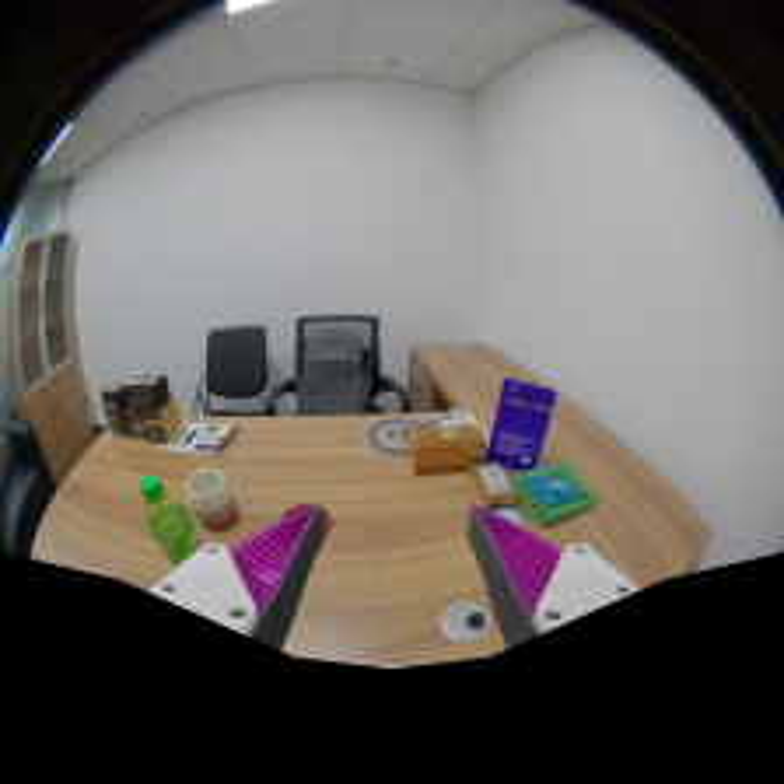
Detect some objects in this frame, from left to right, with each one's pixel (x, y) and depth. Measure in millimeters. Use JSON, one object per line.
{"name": "black box", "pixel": [141, 390], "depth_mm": 557}
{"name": "brown cardboard box", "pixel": [162, 425], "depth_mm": 598}
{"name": "green plastic bottle", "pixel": [169, 519], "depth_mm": 243}
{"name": "ceramic cup", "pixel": [211, 498], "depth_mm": 395}
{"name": "black office chair", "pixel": [236, 358], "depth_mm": 1476}
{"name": "black office chair", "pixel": [337, 358], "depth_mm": 1346}
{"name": "wooden cabinet", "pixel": [425, 393], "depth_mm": 1292}
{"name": "brown cardboard box", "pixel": [432, 449], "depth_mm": 588}
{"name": "green wipes package", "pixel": [523, 411], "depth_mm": 598}
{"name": "green wipes package", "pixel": [554, 491], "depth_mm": 500}

